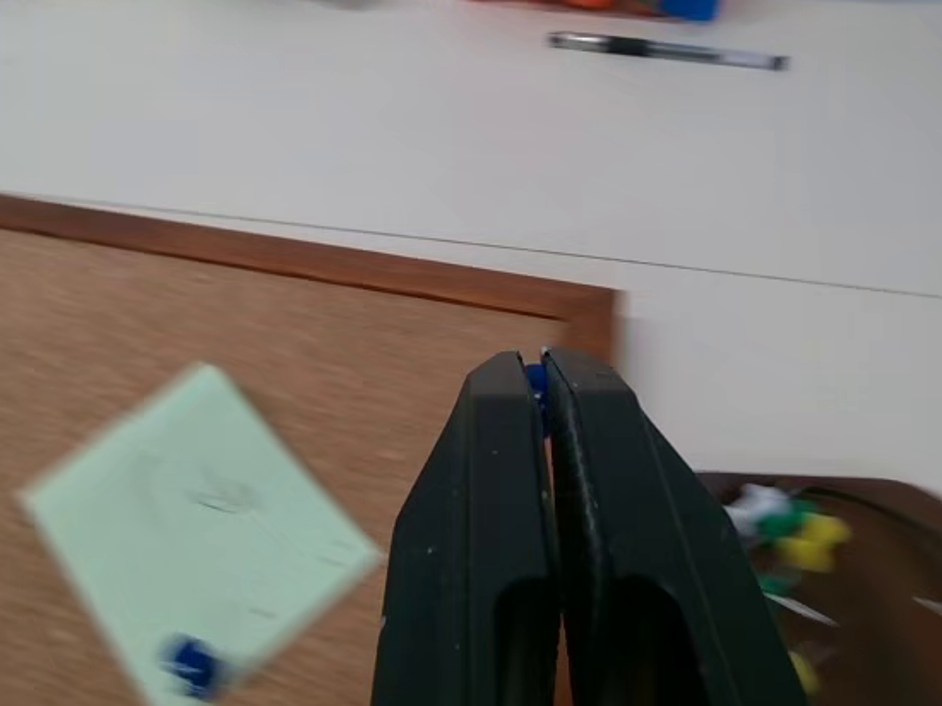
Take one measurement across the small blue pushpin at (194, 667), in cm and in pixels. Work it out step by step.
True size ≈ 1.3 cm
Edges: (173, 643), (215, 691)
Apparent size = √((215 - 173)² + (691 - 643)²) = 64 px
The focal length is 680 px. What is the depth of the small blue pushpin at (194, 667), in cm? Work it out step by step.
Distance from the camera = focal length · true size / apparent size = 680 · 1.3 / 64 = 13.8 cm
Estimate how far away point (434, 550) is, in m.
0.063
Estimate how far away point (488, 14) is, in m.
0.482
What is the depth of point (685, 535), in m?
0.063
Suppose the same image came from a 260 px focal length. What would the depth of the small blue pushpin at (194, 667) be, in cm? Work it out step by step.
Distance from the camera = focal length · true size / apparent size = 260 · 1.3 / 64 = 5.3 cm
